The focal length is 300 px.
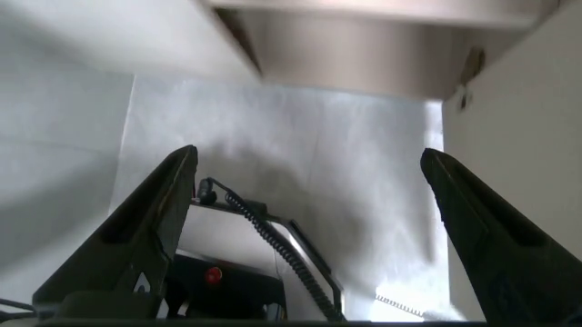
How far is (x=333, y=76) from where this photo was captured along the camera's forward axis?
1.990 ft

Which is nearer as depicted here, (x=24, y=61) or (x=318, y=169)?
(x=24, y=61)

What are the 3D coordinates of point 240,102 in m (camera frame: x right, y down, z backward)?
(-0.130, -0.162, -0.792)

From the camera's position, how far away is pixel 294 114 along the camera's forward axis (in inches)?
30.19

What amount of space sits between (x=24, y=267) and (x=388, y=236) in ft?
2.75

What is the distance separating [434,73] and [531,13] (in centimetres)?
26.3

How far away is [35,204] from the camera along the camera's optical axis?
65.1cm

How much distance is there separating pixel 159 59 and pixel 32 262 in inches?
21.66

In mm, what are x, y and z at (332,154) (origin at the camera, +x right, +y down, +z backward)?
(109, -20, -751)

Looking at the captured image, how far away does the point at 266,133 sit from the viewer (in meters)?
0.78

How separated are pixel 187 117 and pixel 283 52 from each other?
0.35 meters

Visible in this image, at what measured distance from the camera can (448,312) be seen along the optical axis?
704mm

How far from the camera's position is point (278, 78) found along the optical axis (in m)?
0.64

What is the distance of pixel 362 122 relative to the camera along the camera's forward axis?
0.74 m

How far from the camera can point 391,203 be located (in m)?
0.73

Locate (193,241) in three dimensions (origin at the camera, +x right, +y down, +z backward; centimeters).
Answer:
(-18.4, 15.0, -56.8)

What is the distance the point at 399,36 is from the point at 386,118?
0.663 feet

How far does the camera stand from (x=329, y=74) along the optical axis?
609mm

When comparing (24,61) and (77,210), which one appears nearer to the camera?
(24,61)

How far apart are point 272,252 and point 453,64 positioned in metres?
0.49

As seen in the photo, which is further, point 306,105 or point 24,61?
point 306,105
